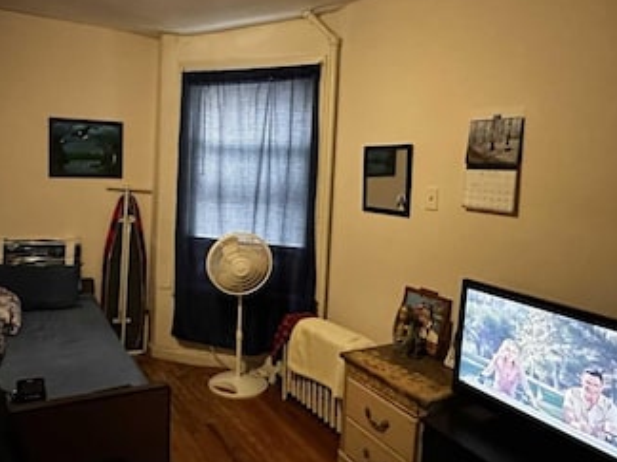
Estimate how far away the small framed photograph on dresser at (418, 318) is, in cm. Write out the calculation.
Endpoints: (422, 287), (422, 355)
Physical span ≈ 32.5 cm
Apparent span = 355 − 287 = 68 px
Focal length ≈ 510 px
Distance from the camera = focal length × physical span ÷ apparent span = 510 × 32.5 ÷ 68 = 243.8 cm
